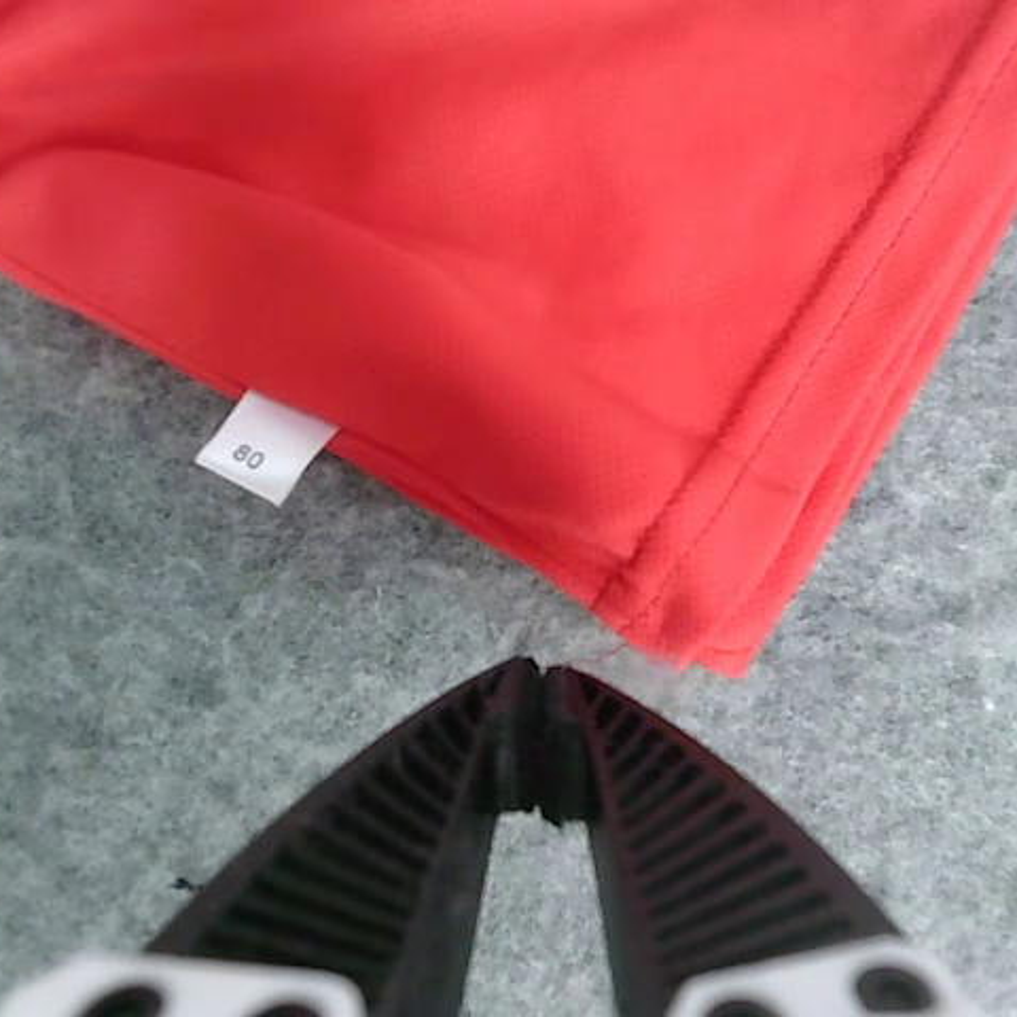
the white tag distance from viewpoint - 16 cm
